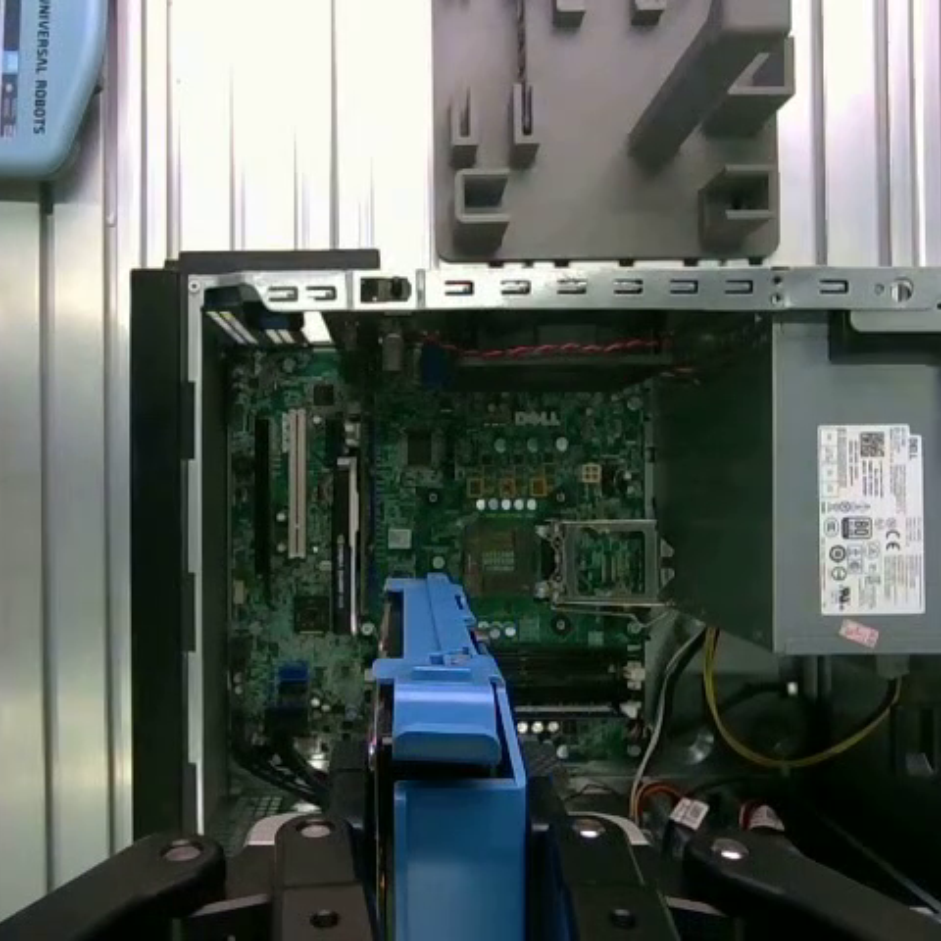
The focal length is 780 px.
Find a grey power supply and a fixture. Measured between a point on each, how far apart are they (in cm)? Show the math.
Grey power supply: pixel (873, 493), depth ≈ 31.5 cm
Fixture: pixel (608, 138), depth ≈ 47.1 cm
Gap across the image ≈ 22.3 cm
Depth gap = 47.1 − 31.5 = 15.6 cm
Straight-line distance = √(gap across the image² + depth gap²) = √(22.3² + 15.6²) = 27.2 cm
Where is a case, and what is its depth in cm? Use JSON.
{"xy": [161, 591], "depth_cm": 30.3}
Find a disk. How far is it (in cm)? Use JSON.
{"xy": [445, 728], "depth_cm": 12.8}
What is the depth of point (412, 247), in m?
0.479
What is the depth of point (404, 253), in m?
0.479
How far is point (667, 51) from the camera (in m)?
0.470
